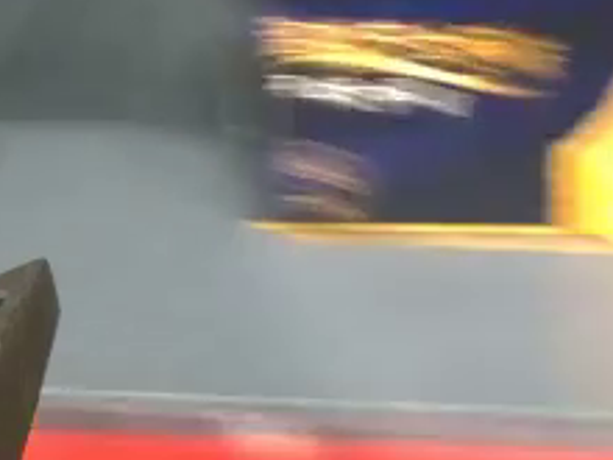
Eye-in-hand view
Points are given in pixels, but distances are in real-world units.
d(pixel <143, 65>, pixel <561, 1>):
18 centimeters
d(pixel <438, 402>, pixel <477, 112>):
8 centimeters
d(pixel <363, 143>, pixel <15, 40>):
18 centimeters
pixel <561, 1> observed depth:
22 centimeters
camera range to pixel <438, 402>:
21 centimeters
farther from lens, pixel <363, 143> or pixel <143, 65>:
pixel <143, 65>
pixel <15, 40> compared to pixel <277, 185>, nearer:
pixel <277, 185>
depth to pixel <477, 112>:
24 centimeters
